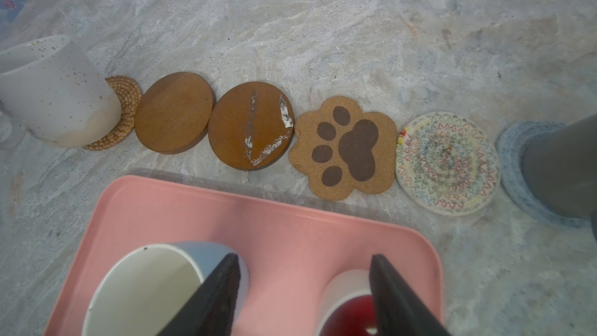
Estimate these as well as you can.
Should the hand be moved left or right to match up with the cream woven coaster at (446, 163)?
right
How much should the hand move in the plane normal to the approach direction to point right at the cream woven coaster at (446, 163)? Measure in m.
0.151 m to the right and 0.045 m down
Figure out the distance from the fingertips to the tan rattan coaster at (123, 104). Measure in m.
0.358 m
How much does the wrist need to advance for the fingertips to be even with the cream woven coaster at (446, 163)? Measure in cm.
14.8 cm
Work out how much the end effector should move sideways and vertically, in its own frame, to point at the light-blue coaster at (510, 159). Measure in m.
0.216 m to the right and 0.038 m down
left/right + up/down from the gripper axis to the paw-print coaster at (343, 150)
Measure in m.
0.042 m to the right and 0.043 m down
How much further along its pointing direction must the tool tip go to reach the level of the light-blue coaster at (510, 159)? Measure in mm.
144 mm
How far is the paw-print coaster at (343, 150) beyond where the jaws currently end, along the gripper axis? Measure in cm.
17.2 cm
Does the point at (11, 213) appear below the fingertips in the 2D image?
no
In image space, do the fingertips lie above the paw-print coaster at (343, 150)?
no
